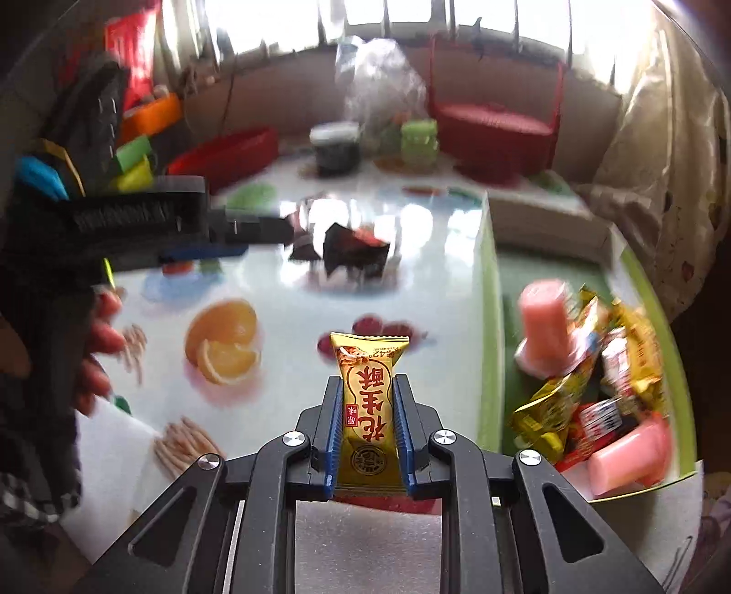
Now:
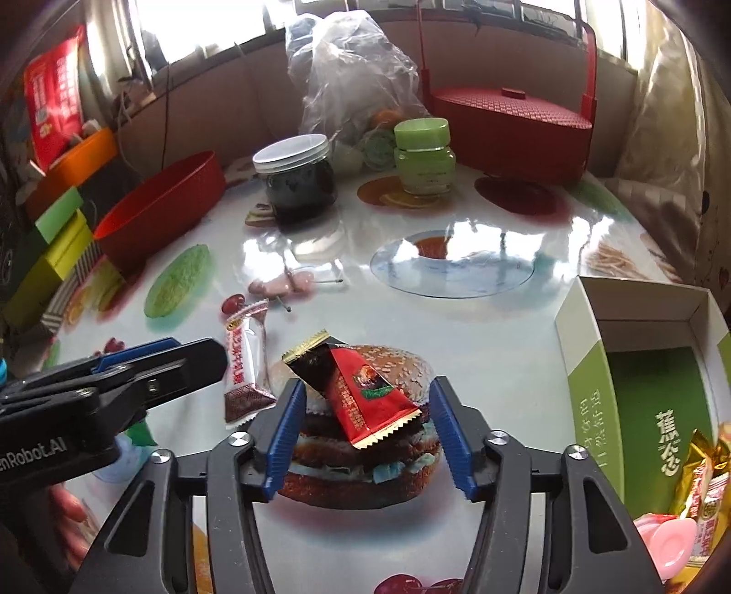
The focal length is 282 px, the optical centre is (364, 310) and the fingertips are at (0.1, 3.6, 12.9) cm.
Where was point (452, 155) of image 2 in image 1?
[436, 144]
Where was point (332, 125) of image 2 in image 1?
[362, 119]
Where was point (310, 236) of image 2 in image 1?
[340, 184]
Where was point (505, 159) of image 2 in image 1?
[477, 152]
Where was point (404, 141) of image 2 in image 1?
[407, 135]
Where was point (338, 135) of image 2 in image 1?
[366, 126]
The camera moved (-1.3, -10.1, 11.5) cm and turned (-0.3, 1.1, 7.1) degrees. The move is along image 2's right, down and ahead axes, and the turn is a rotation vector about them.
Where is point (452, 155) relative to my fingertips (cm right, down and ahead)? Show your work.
Match in image 1: (436, 144)
Lens distortion: large, but it mostly cancels out here
Without the rotation = (436, 144) rotated by (0.3, -1.1, -7.1) degrees = (409, 135)
Shift in x = 409 - 452 = -43 px
Pixels from centre = 409 - 364 = 45 px
Depth = (focal length * move right - pixels from centre * move ahead) / shift = (282 * (-1.3) - 45 * 11.5) / (-43) = (-366.6 - 517.5) / (-43) = -884.1 / (-43) = 20.6 cm
Right of the camera: about 7.5 cm
Down from the camera: about -13.3 cm
From the fingertips = (right, down, depth) - fingertips = (7.5, -13.3, 20.6) - (0.1, 3.6, 12.9) = (7.4, -16.9, 7.7) cm
Would closing now pinch that exact spot? no
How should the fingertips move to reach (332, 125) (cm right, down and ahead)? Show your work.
Match in image 1: (362, 119)
Lens distortion: too large to triangulate
Estimated depth: about 25.2 cm
Right of the camera: about -3.4 cm
Down from the camera: about -19.7 cm
From the fingertips = (right, down, depth) - fingertips = (-3.4, -19.7, 25.2) - (0.1, 3.6, 12.9) = (-3.5, -23.3, 12.3) cm
Would closing now pinch that exact spot? no
